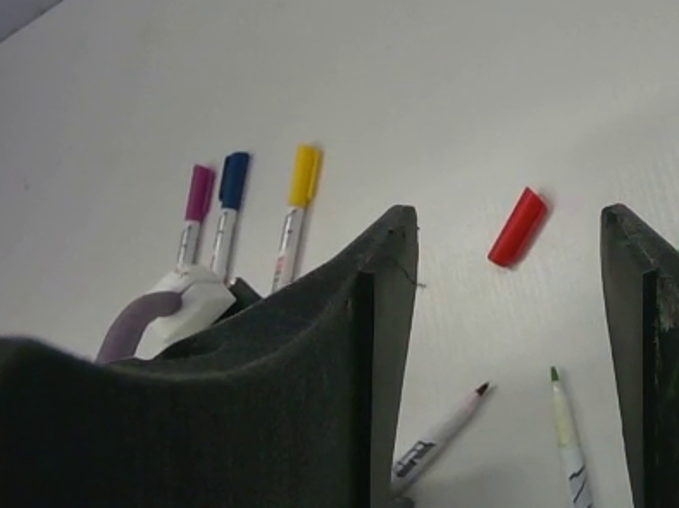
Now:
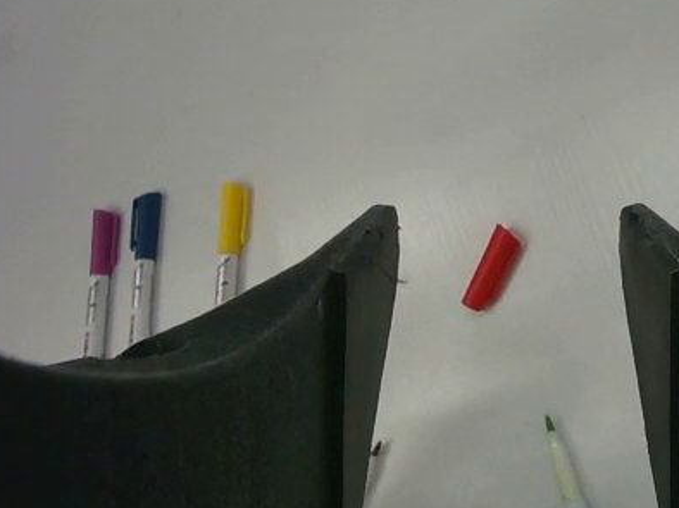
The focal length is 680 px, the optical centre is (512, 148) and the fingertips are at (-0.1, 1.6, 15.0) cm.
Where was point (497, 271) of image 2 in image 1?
[522, 230]
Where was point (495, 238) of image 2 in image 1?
[523, 200]
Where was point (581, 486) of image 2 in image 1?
[578, 433]
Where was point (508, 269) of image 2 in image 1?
[533, 230]
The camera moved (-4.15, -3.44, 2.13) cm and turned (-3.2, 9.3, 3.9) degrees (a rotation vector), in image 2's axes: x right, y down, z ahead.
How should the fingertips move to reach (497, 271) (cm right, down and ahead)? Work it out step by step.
Match in image 1: (522, 230)
Lens distortion: small
Without the rotation = (522, 230) rotated by (3.2, -9.3, -3.9) degrees = (416, 195)
Parallax in x = 416 - 497 = -81 px
Pixels from centre = 416 - 512 = -96 px
Depth = (focal length · move right - pixels from centre · move ahead) / parallax = (680 · (-4.15) - (-96) · 2.13) / (-81) = (-2822 - (-204.48)) / (-81) = -2617.52 / (-81) = 32.3 cm
Right of the camera = (x - centre x) · depth / focal length = (497 - 512) · 32.3 / 680 = -0.7 cm
Down from the camera = (y - centre y) · depth / focal length = (271 - 148) · 32.3 / 680 = 5.8 cm
Offset = (right, down, depth) - fingertips = (-0.7, 5.8, 32.3) - (-0.1, 1.6, 15.0) = (-0.6, 4.2, 17.3) cm
Would the fingertips close on that exact spot? no
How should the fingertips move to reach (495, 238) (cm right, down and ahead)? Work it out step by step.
Match in image 1: (523, 200)
Lens distortion: small
Without the rotation = (523, 200) rotated by (3.2, -9.3, -3.9) degrees = (414, 165)
Parallax in x = 414 - 495 = -81 px
Pixels from centre = 414 - 512 = -98 px
Depth = (focal length · move right - pixels from centre · move ahead) / parallax = (680 · (-4.15) - (-98) · 2.13) / (-81) = (-2822 - (-208.74)) / (-81) = -2613.26 / (-81) = 32.3 cm
Right of the camera = (x - centre x) · depth / focal length = (495 - 512) · 32.3 / 680 = -0.8 cm
Down from the camera = (y - centre y) · depth / focal length = (238 - 148) · 32.3 / 680 = 4.3 cm
Offset = (right, down, depth) - fingertips = (-0.8, 4.3, 32.3) - (-0.1, 1.6, 15.0) = (-0.7, 2.7, 17.3) cm
Would the fingertips close on that exact spot? no
